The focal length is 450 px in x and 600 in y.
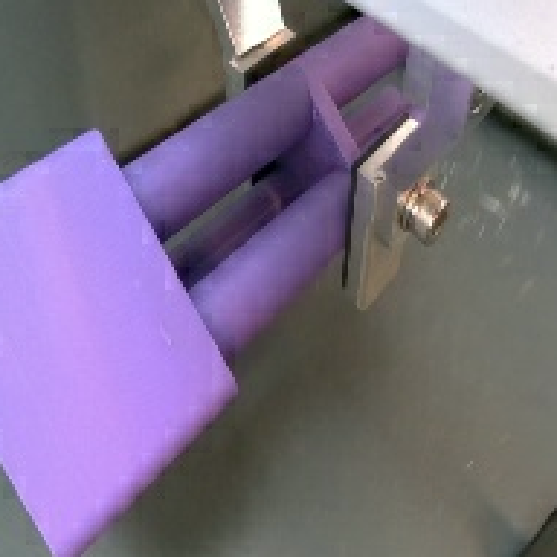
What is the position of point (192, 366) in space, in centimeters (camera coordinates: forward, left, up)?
(9.0, 1.7, -1.3)

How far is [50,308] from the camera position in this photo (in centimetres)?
8.4

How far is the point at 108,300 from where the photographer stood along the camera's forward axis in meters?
0.088

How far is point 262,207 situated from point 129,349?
2.33 inches

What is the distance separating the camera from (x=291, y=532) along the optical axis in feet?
0.481

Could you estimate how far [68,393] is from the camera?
82 millimetres

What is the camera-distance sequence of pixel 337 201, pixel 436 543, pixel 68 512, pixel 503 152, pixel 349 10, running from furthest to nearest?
pixel 349 10, pixel 503 152, pixel 436 543, pixel 337 201, pixel 68 512

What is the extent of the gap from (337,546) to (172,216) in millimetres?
97

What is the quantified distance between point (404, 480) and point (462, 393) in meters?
0.037

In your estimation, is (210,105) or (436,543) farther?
(210,105)

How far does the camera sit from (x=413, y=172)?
0.116 metres

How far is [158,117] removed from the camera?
229 millimetres

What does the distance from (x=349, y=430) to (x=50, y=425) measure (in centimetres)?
10.9

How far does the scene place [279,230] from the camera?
11.4 centimetres

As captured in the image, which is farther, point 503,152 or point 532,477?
point 503,152

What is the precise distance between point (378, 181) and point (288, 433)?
0.274 feet

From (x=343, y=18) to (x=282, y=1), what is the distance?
0.045m

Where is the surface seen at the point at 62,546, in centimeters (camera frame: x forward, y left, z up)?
(7.7, 3.7, -3.5)

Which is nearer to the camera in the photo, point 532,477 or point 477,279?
point 532,477

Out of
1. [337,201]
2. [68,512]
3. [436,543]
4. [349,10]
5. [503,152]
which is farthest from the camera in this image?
[349,10]

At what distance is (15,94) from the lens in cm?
20.0

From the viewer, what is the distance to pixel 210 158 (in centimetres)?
10.9

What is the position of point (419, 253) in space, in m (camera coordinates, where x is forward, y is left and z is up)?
(0.203, -0.064, 0.008)
